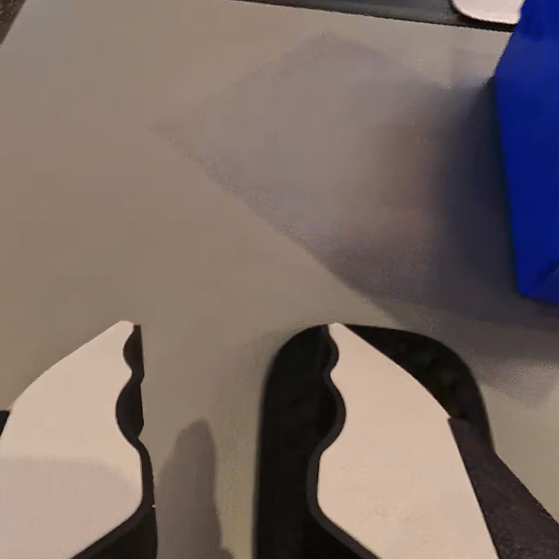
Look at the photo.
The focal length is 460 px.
1. The spot at pixel column 310, row 535 and the spot at pixel column 1, row 142: which one is nearer to the camera? Tell me briefly.
The spot at pixel column 310, row 535, I think.
2. Distance of the spot at pixel column 85, row 417 from the lens? Tell me briefly.
Close to 3.3 inches.
3. quick check: the spot at pixel column 110, row 126 or the spot at pixel column 341, row 439 closer to cam? Tell me briefly.
Should be the spot at pixel column 341, row 439.
4. The spot at pixel column 295, row 416 is how far from the camera? Tell me briefly.
It's roughly 9.5 inches from the lens.
5. Please tell me the depth of the spot at pixel column 172, row 549 as seen from the camera. Tell me briefly.
The camera is 8.2 inches from the spot at pixel column 172, row 549.
